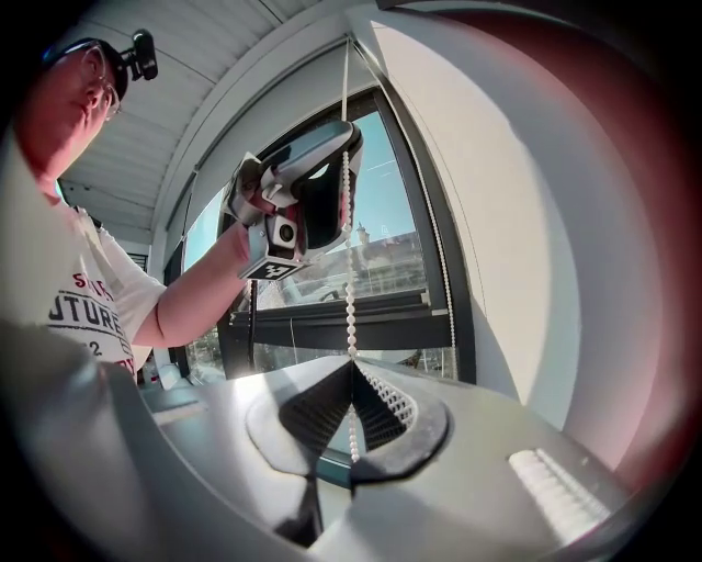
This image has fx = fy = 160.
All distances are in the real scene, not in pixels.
How far is the point at 253,217 away from the point at 426,200? -> 32.9 centimeters.
What's the z-distance of the point at 298,253 from the camera? -> 18.0 centimeters.
What's the distance to the point at 274,339 from the camera position? -> 52.5 centimeters.
Say which is more distant from the camera: the point at 448,324 or the point at 253,217. -> The point at 448,324.
I'd like the distance from the camera to the point at 310,260. -> 19.6 centimeters.
What distance separates the point at 431,199 from the camera? -> 30.5 centimeters.
Judge whether the point at 426,200 lies more than 80 centimeters away from the camera. -> Nope.
